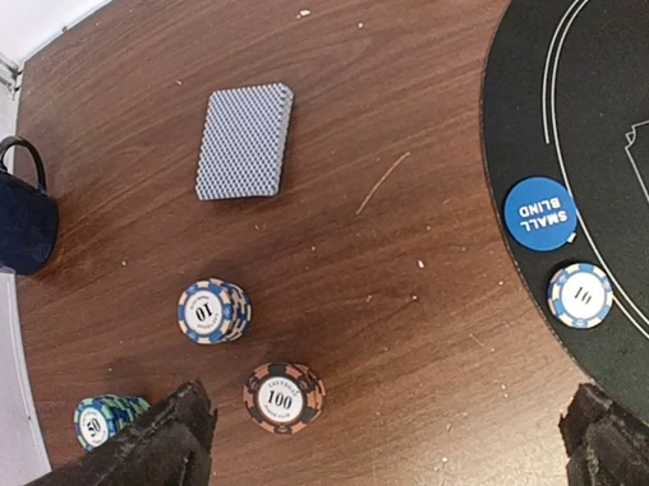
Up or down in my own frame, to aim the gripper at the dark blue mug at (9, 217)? Down
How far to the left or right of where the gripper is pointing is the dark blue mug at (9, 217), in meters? Left by 0.302 meters
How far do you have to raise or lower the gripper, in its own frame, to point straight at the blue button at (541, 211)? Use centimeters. Down by 3.3 centimeters
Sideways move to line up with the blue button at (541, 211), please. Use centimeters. Right by 9.9 centimeters
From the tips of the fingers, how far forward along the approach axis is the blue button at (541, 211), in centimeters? Approx. 17.4 centimeters
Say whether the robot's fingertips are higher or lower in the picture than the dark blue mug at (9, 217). Lower
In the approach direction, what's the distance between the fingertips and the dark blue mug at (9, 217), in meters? Approx. 0.158 meters
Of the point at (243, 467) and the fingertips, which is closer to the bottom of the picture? The point at (243, 467)
